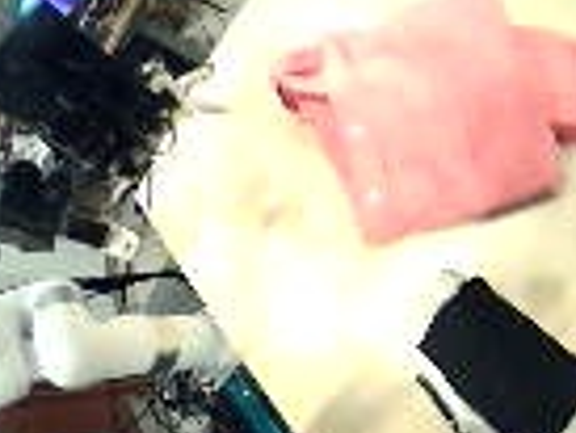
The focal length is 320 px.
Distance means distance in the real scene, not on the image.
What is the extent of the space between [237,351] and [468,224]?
376 mm

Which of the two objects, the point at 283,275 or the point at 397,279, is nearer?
the point at 397,279

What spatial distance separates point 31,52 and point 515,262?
447 millimetres

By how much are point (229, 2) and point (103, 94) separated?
8.445ft

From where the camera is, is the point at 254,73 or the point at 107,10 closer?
the point at 254,73

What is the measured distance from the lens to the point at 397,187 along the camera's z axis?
339 millimetres

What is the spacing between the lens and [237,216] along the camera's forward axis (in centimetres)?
53.4

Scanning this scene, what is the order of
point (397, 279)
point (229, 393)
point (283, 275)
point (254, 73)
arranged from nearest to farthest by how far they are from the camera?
point (397, 279) → point (283, 275) → point (229, 393) → point (254, 73)

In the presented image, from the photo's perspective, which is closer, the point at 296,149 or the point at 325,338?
the point at 325,338

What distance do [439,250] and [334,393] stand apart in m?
0.22

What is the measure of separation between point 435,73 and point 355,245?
0.22m

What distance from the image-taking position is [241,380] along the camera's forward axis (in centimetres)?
50.6

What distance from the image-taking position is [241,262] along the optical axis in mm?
506

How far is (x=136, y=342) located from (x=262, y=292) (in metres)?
0.20

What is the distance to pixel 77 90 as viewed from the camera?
192 mm

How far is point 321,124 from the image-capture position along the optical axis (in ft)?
1.42

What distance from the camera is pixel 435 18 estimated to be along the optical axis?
31.7 cm

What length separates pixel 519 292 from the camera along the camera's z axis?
278 mm

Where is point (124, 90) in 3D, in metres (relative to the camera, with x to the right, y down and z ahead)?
(-0.125, -0.104, 0.228)

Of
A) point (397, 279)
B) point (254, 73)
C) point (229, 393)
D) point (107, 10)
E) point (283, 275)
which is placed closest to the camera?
point (397, 279)

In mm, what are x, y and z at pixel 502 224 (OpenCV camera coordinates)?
(227, 0, 305)

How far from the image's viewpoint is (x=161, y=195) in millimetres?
695

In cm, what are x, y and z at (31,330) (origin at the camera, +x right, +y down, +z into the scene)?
(-33.9, 13.5, 32.0)
